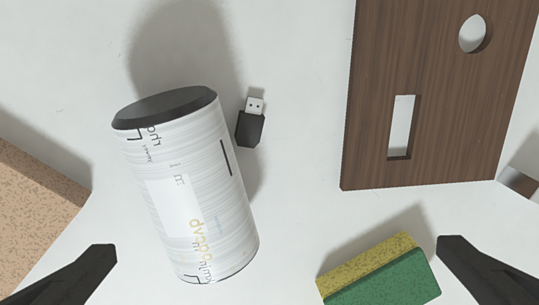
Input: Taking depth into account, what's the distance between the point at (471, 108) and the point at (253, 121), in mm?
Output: 176
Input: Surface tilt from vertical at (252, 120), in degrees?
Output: 90
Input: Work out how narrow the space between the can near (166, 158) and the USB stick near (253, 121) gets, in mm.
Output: 11
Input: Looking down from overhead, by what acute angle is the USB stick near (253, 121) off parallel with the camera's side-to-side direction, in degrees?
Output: 77
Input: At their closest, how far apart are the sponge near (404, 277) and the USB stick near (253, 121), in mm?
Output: 147
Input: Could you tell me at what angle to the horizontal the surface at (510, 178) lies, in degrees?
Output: 90
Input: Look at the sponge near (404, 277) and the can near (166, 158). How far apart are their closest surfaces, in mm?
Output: 92
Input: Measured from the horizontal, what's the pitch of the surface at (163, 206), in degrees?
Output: 28
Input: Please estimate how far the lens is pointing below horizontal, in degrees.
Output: 66
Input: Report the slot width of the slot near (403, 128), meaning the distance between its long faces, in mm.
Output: 22
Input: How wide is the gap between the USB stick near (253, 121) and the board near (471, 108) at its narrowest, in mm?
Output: 65
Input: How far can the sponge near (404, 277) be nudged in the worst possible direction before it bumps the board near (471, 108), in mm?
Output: 49
